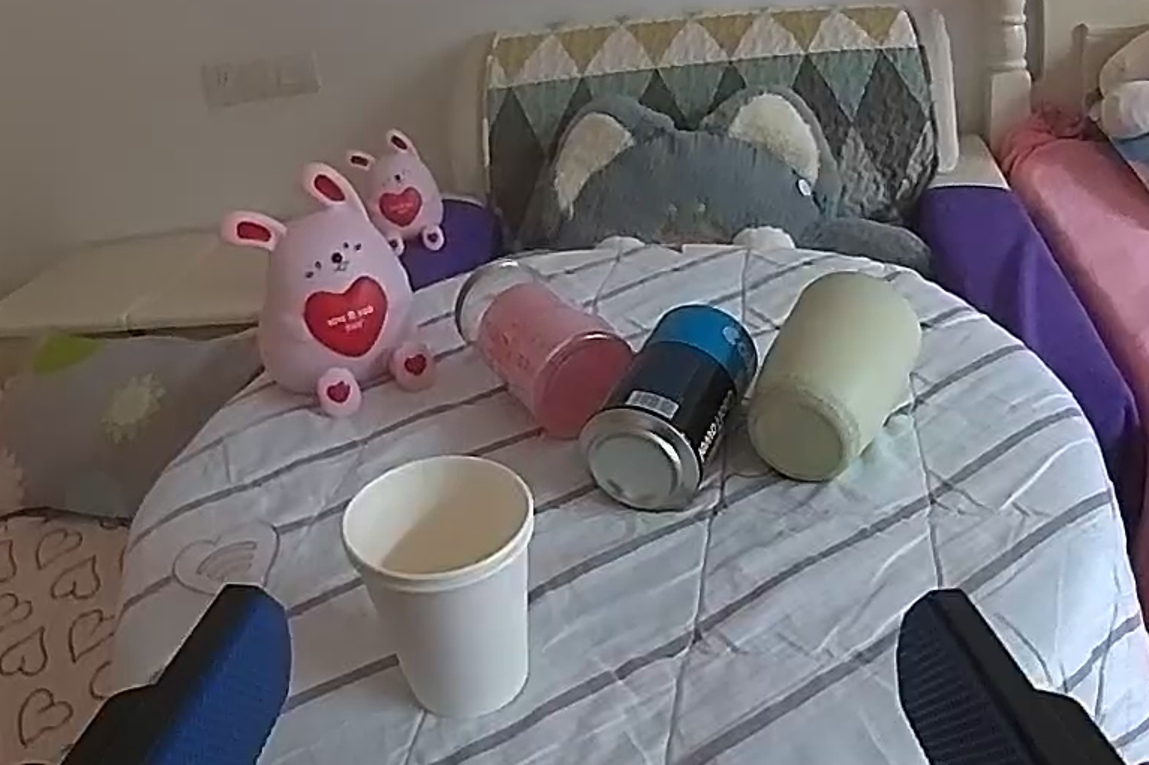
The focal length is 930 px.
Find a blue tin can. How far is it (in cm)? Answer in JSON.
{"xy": [652, 439], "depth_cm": 44.7}
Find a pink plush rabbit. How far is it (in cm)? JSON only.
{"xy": [336, 283], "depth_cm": 59.9}
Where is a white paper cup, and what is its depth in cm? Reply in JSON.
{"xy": [436, 539], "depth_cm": 34.6}
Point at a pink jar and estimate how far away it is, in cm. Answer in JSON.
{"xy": [552, 351], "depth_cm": 52.0}
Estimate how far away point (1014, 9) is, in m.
1.26
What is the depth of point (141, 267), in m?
1.72
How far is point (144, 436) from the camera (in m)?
1.25
